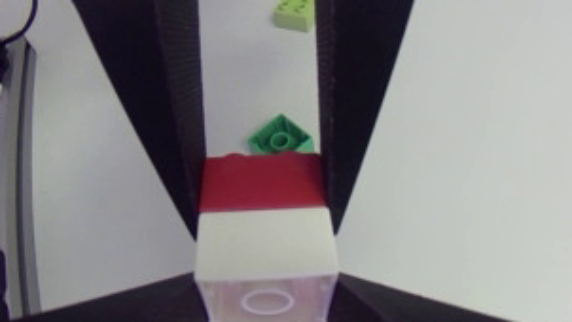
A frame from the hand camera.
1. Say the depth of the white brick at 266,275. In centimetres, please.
10 cm.
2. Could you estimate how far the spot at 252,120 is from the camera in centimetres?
33 cm.
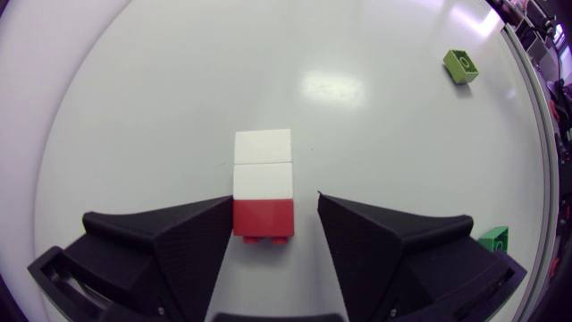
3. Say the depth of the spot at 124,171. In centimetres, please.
15 cm.
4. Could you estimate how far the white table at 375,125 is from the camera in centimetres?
14 cm.
